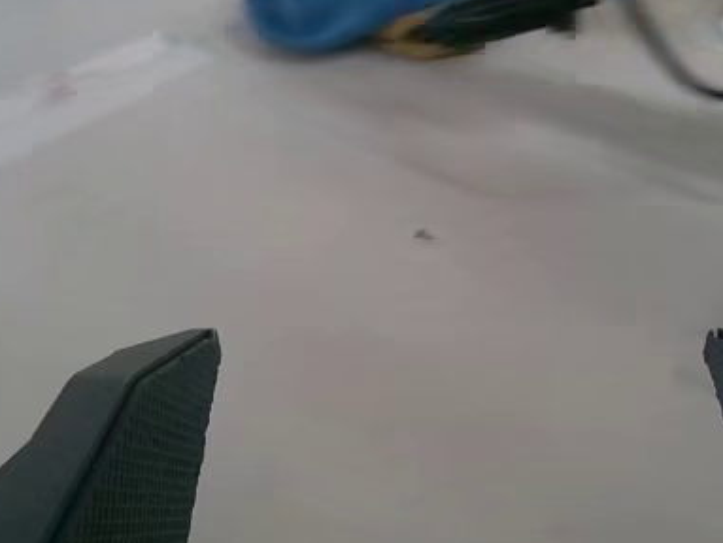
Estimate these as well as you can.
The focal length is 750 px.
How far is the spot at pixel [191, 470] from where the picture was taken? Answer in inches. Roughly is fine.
4 inches or so.
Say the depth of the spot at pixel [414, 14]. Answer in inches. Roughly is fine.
17 inches from the camera.
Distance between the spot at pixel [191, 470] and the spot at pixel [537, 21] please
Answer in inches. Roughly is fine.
Roughly 14 inches in a straight line.
